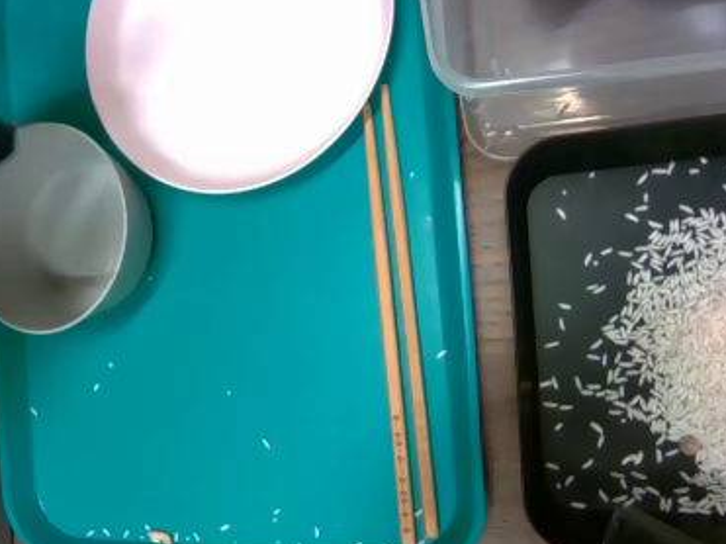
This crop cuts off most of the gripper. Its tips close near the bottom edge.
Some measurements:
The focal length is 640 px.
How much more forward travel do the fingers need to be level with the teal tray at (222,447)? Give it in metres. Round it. 0.23 metres
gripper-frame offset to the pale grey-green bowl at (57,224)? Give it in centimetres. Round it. 16 centimetres left; 5 centimetres down; 32 centimetres forward
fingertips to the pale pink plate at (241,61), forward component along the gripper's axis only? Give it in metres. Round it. 0.32 metres
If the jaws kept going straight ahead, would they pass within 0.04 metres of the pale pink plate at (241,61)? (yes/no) No
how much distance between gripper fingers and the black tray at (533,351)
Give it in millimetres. 252 millimetres
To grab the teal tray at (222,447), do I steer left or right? Left
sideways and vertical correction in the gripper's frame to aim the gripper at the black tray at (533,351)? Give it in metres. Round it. 0.12 metres right; 0.08 metres down
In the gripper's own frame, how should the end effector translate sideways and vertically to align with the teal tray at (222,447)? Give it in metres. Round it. 0.04 metres left; 0.16 metres down
